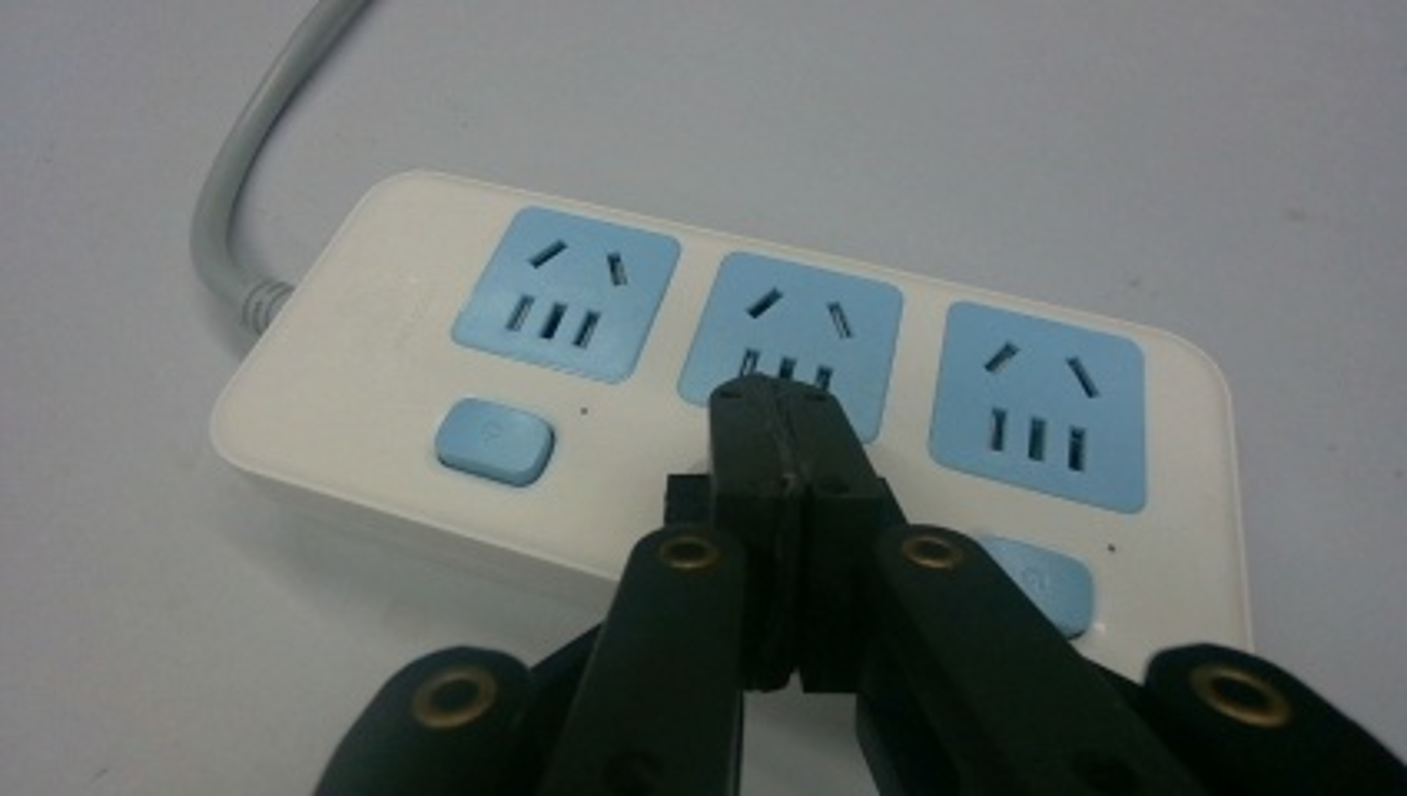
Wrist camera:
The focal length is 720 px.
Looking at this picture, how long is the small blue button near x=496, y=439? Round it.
About 2 cm.
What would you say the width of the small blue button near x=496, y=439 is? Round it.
About 1 cm.
